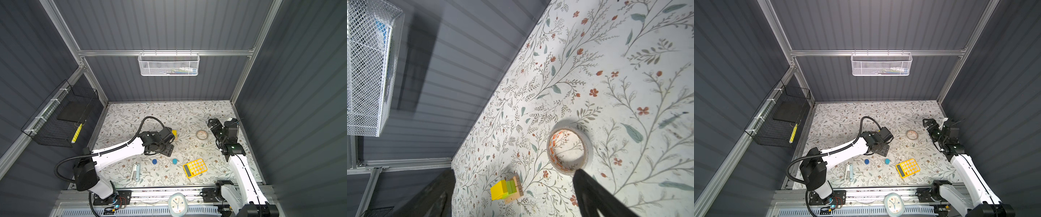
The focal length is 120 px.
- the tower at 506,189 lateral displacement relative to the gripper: Left: 2 centimeters
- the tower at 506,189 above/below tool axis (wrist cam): Down: 25 centimeters
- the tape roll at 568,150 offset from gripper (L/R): Right: 12 centimeters
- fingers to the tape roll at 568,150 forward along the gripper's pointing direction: 14 centimeters
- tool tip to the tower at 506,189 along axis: 14 centimeters
